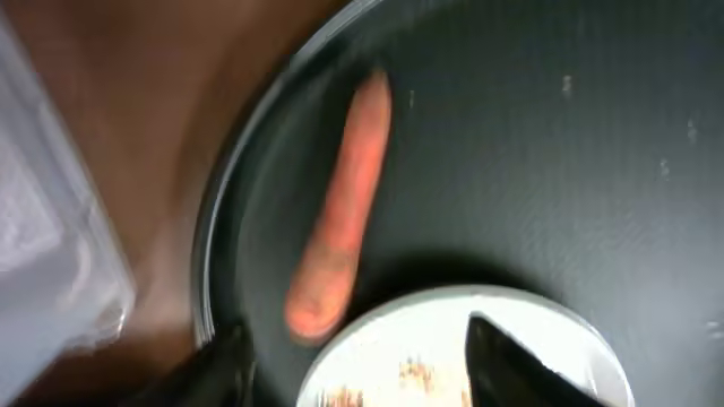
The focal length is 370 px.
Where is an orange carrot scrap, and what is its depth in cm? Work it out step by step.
Pixel: (344, 204)
Opposite edges: (304, 341), (389, 87)
Apparent size = sqrt((389 - 304)^2 + (341 - 87)^2) = 268 px
Physical size ≈ 13.0 cm
Distance from the camera = focal length * physical size / apparent size = 370 * 13.0 / 268 = 17.9 cm
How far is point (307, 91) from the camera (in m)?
0.174
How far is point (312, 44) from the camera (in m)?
0.165
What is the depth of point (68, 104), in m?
0.186
